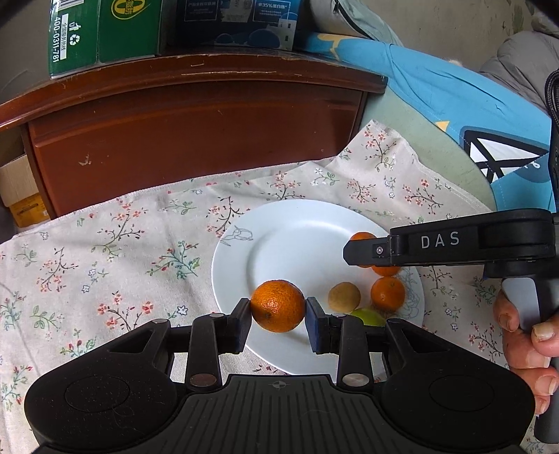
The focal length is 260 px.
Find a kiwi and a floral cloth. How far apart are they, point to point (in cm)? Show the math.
Kiwi: pixel (344, 297), depth ≈ 20.4 cm
Floral cloth: pixel (115, 265), depth ≈ 21.2 cm
Difference in the image plane ≈ 21.0 cm
Depth difference = 21.2 - 20.4 = 0.8 cm
Straight-line distance = sqrt(difference in the image plane^2 + depth difference^2) = sqrt(21.0^2 + 0.8^2) = 21.0 cm
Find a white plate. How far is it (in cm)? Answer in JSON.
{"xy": [296, 241], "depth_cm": 26.7}
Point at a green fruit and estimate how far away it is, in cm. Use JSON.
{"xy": [371, 317], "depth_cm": 18.6}
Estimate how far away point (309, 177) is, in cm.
35.7
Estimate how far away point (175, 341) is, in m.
0.086
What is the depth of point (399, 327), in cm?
9.0
